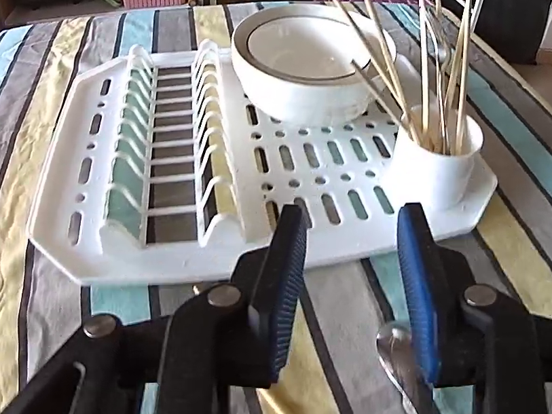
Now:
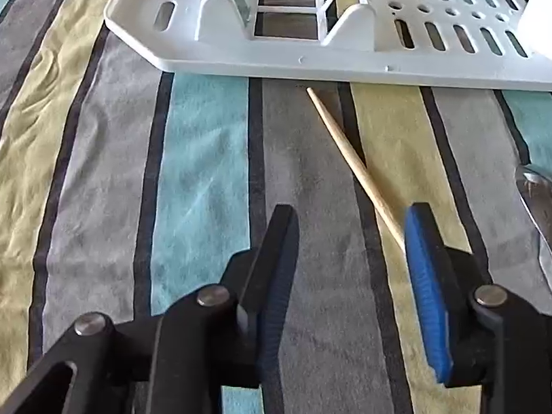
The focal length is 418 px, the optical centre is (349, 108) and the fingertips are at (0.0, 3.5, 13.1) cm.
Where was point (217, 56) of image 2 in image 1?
[119, 269]
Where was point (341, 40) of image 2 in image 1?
[216, 239]
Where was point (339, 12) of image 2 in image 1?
[215, 208]
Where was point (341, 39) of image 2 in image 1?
[216, 238]
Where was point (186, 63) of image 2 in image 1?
[96, 279]
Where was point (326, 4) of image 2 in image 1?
[204, 199]
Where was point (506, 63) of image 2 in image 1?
[369, 229]
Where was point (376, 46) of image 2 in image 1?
[247, 239]
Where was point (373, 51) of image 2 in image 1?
[245, 244]
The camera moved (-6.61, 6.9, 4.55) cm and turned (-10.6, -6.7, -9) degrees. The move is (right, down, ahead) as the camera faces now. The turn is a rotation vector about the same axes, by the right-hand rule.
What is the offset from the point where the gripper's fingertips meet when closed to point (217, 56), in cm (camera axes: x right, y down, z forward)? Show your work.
In image 1: (119, 269)
Lens distortion: too large to triangulate
Depth by eye ≈ 22.6 cm
Right of the camera ≈ -7.4 cm
Down from the camera ≈ -2.9 cm
From the fingertips = (right, down, depth) - fingertips = (-7.4, -2.9, 22.6) - (0.0, 3.5, 13.1) = (-7.4, -6.4, 9.5) cm
Between the fingers? no
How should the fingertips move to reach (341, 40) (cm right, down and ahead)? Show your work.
In image 1: (216, 239)
Lens distortion: too large to triangulate
Depth by eye ≈ 24.7 cm
Right of the camera = (x - centre x) * depth / focal length = (341 - 349) * 24.7 / 418 = -0.5 cm
Down from the camera = (y - centre y) * depth / focal length = (40 - 108) * 24.7 / 418 = -4.0 cm
From the fingertips = (right, down, depth) - fingertips = (-0.5, -4.0, 24.7) - (0.0, 3.5, 13.1) = (-0.5, -7.5, 11.6) cm
Between the fingers? no
